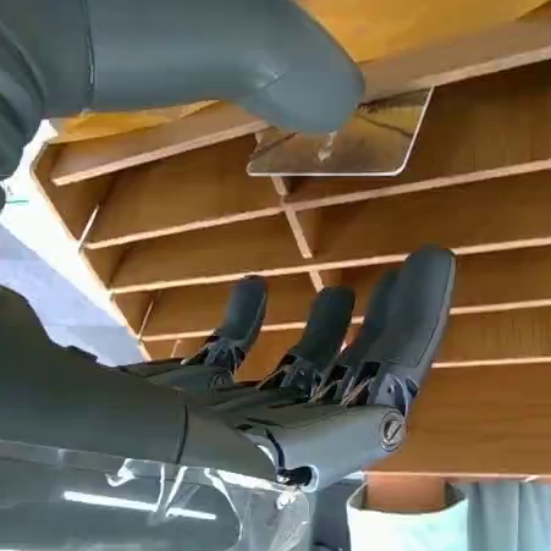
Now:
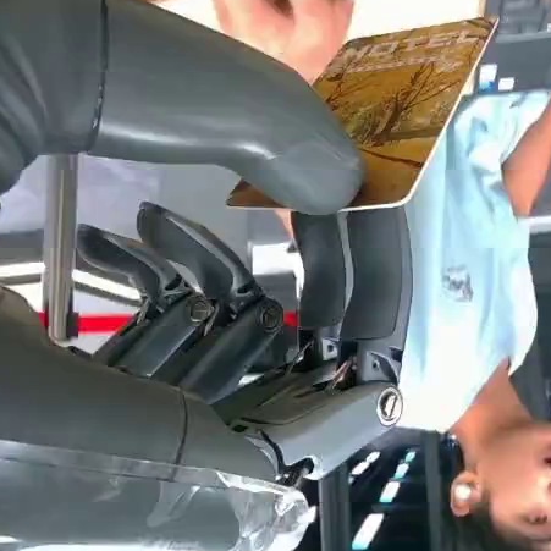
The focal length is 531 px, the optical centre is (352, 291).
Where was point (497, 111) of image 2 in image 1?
out of view
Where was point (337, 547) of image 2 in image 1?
out of view
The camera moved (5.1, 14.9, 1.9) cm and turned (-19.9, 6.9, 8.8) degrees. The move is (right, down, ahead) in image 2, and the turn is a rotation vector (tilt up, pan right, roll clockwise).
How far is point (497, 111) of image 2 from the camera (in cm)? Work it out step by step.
Match in image 1: out of view, so can't triangulate
Depth by eye ≈ 73.1 cm
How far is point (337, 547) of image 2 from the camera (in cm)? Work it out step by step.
Match in image 1: out of view, so can't triangulate
Depth by eye ≈ 322.5 cm
